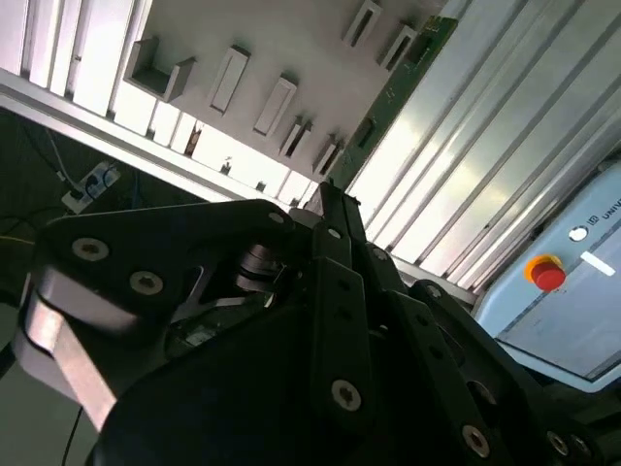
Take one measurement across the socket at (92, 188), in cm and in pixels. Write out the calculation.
Physical span ~ 8.0 cm
Edge pixels: (82, 178), (99, 196)
Span in the image = sqrt((99 - 82)**2 + (196 - 178)**2) = 25 px
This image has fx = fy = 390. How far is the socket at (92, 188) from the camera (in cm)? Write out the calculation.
Depth = focal length * physical span / span in the image = 390 * 8.0 / 25 = 124.8 cm
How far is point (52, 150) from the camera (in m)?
1.260
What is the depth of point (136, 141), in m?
0.379
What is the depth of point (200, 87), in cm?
34.5
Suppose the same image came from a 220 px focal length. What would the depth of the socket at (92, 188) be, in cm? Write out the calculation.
Depth = focal length * physical span / span in the image = 220 * 8.0 / 25 = 70.4 cm
